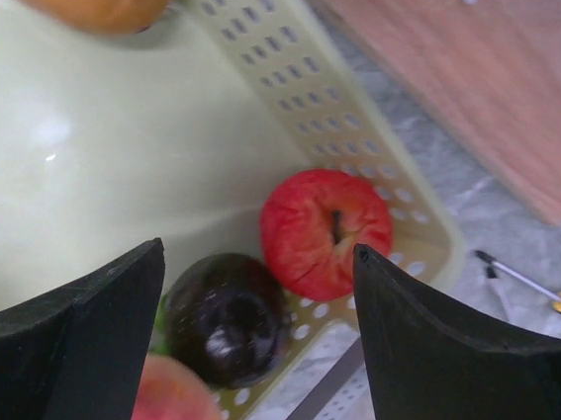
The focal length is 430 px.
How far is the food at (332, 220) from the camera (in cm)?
20.0
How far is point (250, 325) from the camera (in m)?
0.19
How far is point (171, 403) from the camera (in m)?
0.15
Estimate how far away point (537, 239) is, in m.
0.34
